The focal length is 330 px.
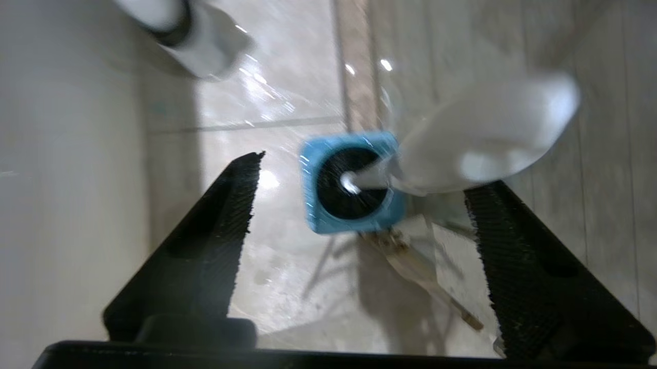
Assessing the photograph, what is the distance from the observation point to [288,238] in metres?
0.51

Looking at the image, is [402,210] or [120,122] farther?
[120,122]

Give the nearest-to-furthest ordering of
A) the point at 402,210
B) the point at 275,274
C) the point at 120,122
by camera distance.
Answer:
1. the point at 402,210
2. the point at 120,122
3. the point at 275,274

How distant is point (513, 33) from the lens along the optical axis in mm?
520

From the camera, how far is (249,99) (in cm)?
49.9

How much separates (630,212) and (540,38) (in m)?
0.32

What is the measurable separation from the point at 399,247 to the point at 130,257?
1.185ft

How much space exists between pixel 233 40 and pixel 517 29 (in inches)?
17.46

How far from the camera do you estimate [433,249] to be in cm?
30.0

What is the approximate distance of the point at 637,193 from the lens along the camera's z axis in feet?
1.75

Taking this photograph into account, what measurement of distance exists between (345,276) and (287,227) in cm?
12.0

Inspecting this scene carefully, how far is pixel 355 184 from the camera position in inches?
13.66

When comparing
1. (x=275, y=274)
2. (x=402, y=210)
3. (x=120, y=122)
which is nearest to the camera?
(x=402, y=210)

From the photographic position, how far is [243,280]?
1.673 ft

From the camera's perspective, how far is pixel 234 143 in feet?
1.64

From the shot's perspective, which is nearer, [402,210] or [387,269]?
[402,210]

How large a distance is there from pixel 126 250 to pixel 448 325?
19.16 inches

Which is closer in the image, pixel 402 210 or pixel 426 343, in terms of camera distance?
pixel 402 210

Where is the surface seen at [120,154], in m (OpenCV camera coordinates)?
(-0.276, -0.041, 0.431)

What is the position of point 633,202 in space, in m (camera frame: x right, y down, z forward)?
(0.492, 0.027, 0.533)

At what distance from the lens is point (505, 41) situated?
51.9cm

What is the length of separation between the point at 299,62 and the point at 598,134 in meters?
0.49

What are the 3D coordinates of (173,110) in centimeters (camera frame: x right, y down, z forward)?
(-23.5, -11.2, 49.4)
